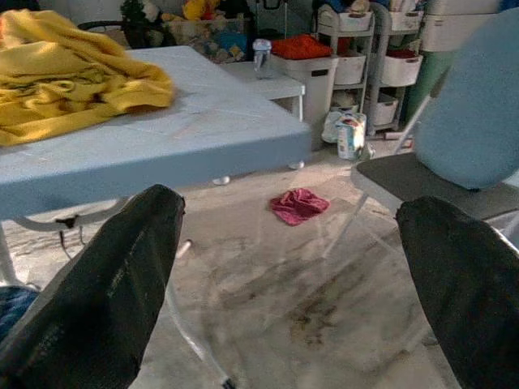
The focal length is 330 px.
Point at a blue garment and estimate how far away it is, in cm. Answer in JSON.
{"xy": [467, 134], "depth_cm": 86.3}
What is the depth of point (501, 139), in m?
0.81
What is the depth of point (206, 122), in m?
0.43
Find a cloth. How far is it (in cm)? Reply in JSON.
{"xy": [69, 79], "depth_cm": 41.0}
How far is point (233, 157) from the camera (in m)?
0.38
